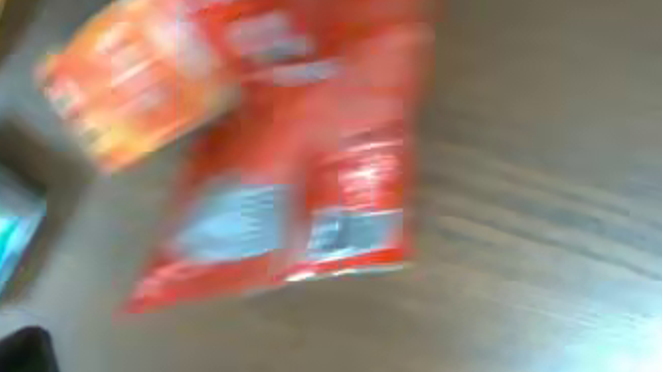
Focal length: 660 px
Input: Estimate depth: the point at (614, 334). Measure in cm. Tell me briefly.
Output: It's roughly 26.4 centimetres from the lens.
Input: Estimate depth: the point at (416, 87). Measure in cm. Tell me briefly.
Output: It's roughly 24.7 centimetres from the lens.
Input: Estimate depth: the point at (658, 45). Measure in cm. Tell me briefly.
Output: It's roughly 22.6 centimetres from the lens.
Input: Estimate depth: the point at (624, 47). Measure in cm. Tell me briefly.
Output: It's roughly 22.8 centimetres from the lens.
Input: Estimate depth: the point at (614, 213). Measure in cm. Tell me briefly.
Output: It's roughly 24.8 centimetres from the lens.
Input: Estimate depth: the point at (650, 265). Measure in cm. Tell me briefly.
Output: It's roughly 25.2 centimetres from the lens.
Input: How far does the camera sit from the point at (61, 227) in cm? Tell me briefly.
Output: It's roughly 29.3 centimetres from the lens.
